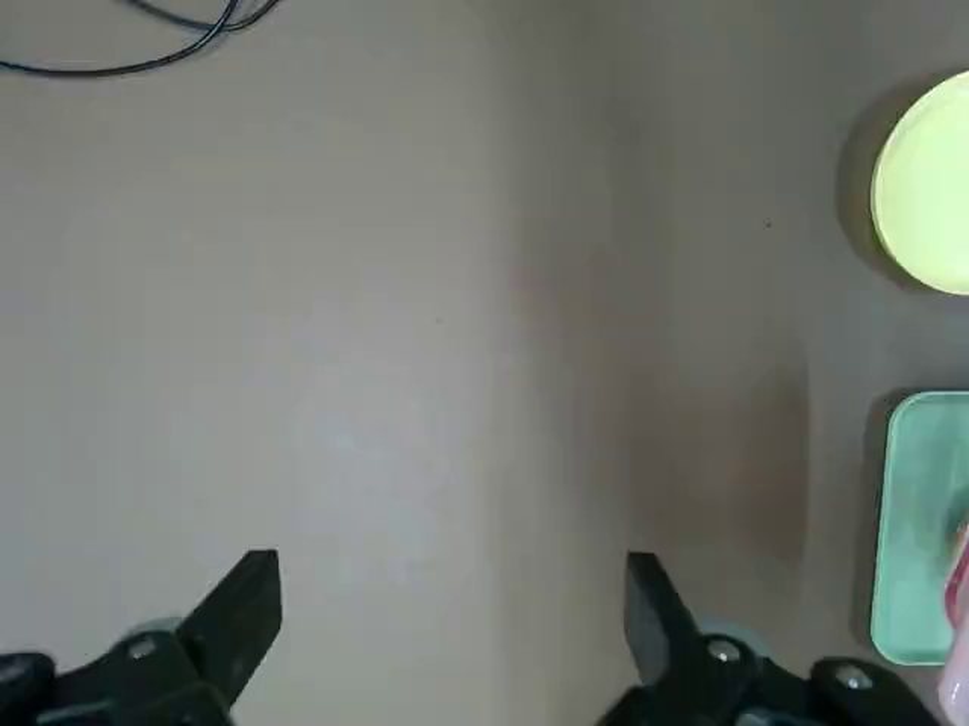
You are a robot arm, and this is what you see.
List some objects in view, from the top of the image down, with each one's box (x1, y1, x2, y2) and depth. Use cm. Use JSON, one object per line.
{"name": "yellow round plate", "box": [871, 73, 969, 295], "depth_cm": 50.4}
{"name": "green plastic tray", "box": [871, 392, 969, 666], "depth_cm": 54.0}

